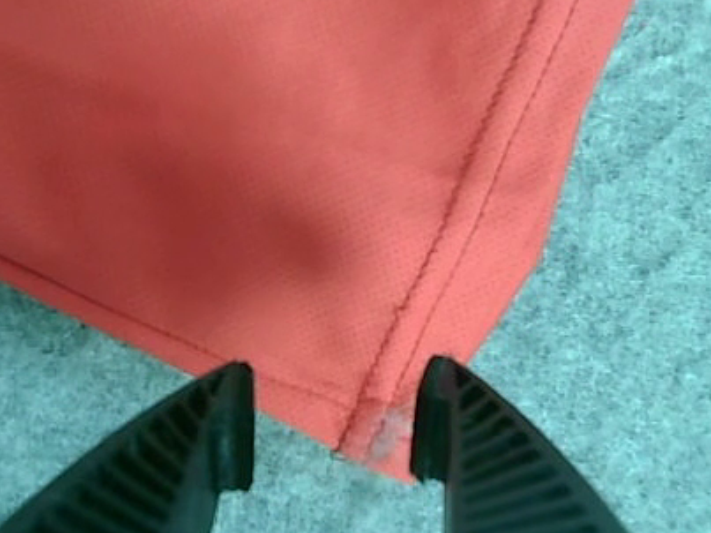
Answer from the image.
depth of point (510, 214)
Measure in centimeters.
17.1 centimeters
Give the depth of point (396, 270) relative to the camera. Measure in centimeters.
16.7 centimeters
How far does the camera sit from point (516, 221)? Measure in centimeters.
17.1 centimeters
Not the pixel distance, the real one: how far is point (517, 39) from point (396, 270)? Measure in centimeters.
5.5 centimeters
